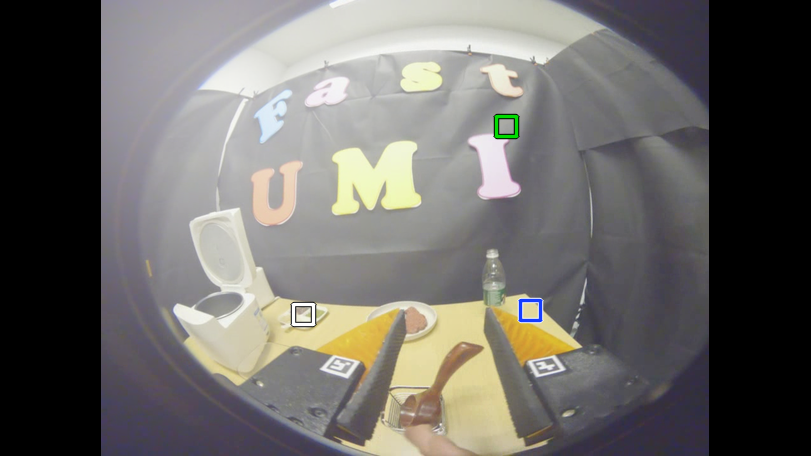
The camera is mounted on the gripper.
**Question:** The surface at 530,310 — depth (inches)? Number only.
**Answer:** 17.9

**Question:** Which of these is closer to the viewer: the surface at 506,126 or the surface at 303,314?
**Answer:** surface at 303,314

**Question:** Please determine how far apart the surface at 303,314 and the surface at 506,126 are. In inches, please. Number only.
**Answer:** 44.4

